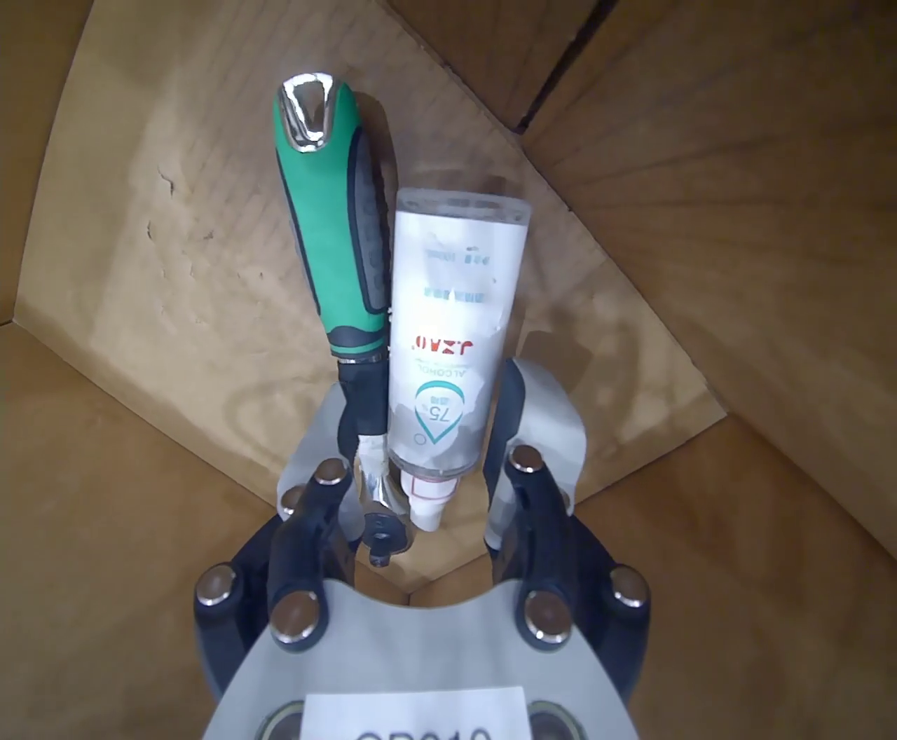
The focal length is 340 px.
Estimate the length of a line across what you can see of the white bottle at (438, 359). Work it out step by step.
Real size ≈ 3.7 cm
Endpoints: (390, 355), (497, 366)
Size in pixels = √((497 - 390)² + (366 - 355)²) = 108 px
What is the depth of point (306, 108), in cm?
9.1
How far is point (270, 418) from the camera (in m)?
0.173
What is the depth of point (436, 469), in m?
0.131
